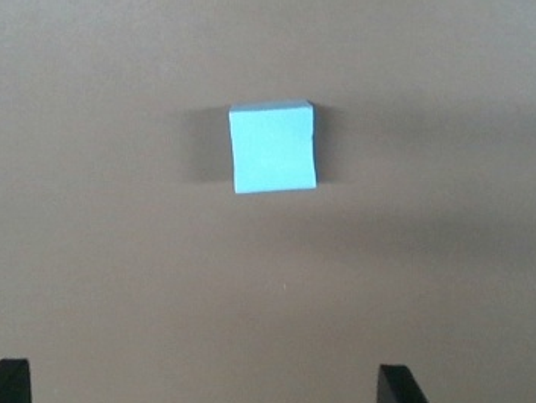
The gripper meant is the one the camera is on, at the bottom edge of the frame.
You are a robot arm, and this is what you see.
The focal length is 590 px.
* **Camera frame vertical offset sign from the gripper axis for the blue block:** up
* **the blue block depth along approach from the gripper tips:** 27.2cm
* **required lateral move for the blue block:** right
